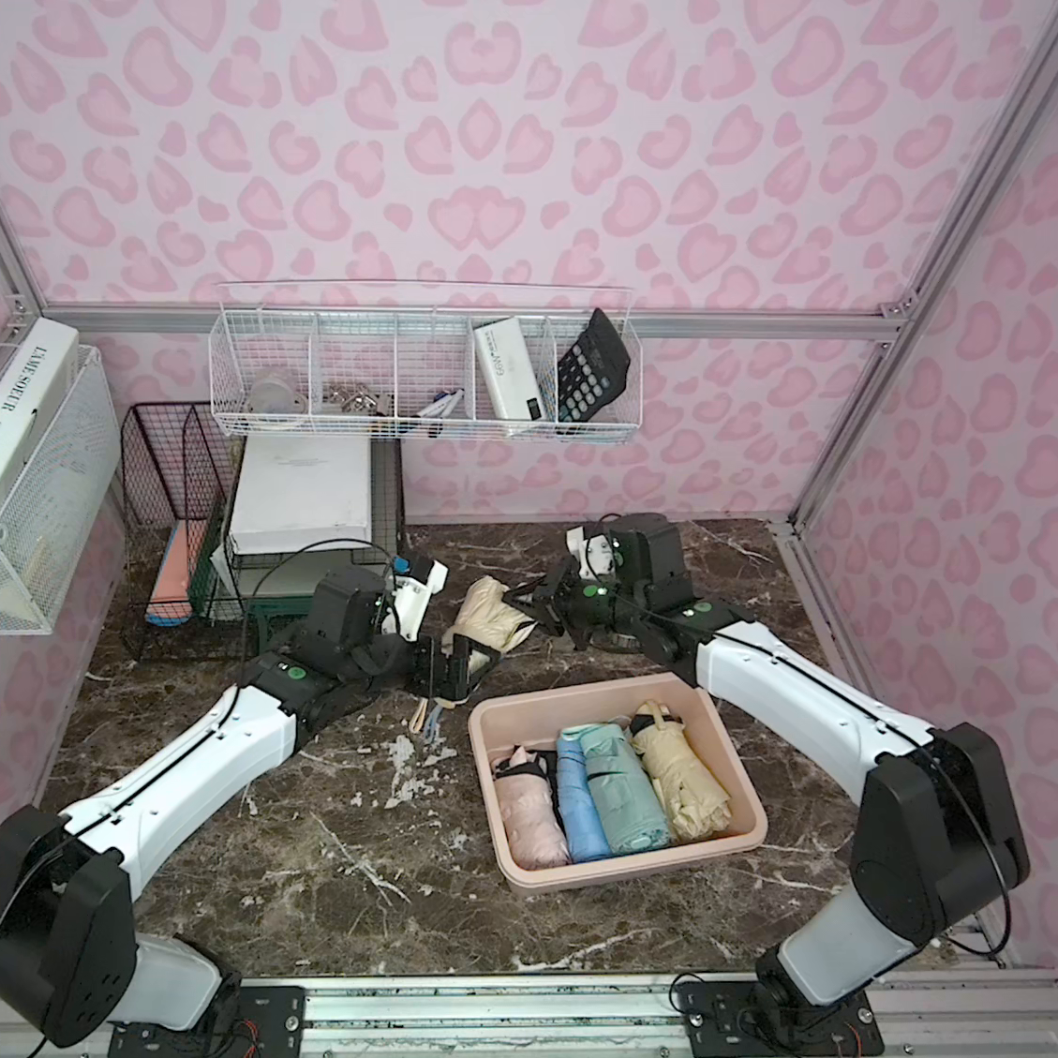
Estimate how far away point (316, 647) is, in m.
0.640
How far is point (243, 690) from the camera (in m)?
0.578
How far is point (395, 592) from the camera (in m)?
0.723
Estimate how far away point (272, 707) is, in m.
0.569
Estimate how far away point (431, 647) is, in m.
0.699
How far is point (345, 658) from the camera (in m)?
0.634
